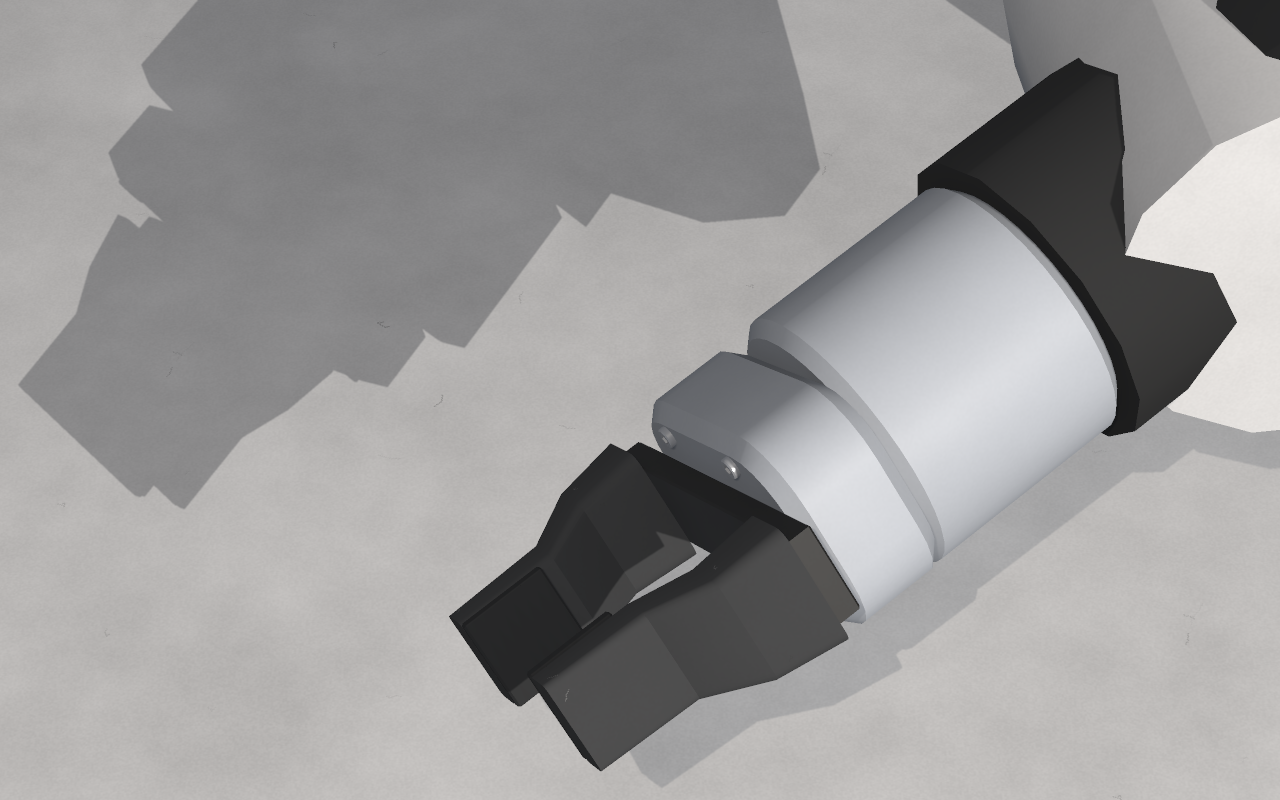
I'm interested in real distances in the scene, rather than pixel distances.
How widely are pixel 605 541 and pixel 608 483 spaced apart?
0.013 meters

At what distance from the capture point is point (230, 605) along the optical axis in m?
0.803

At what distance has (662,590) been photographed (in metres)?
0.621

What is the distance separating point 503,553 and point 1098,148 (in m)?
0.232

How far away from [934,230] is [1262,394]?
8.5 centimetres

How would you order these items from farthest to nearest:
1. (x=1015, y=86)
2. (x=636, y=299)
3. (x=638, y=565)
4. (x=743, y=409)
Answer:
1. (x=1015, y=86)
2. (x=636, y=299)
3. (x=638, y=565)
4. (x=743, y=409)

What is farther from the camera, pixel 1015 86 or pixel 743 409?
pixel 1015 86

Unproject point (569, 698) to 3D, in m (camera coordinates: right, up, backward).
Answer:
(-0.014, -0.059, -0.616)

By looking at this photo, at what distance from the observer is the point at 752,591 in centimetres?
61.1

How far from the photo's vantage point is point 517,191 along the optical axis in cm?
92.0

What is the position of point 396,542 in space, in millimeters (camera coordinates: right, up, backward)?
(-64, -38, -819)

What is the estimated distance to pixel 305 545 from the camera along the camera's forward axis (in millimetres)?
818

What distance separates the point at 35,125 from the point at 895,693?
0.337m

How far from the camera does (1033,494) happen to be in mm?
829

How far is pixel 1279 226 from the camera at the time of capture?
64.2 cm

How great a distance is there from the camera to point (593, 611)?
674 mm

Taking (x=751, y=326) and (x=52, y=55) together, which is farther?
(x=52, y=55)

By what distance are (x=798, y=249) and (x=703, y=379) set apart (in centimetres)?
24.0

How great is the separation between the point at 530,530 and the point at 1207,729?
0.602 ft

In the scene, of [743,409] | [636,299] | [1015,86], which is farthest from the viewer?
[1015,86]

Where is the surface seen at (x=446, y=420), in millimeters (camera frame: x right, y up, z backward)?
(-53, -6, -851)

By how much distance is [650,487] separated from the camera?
2.239ft
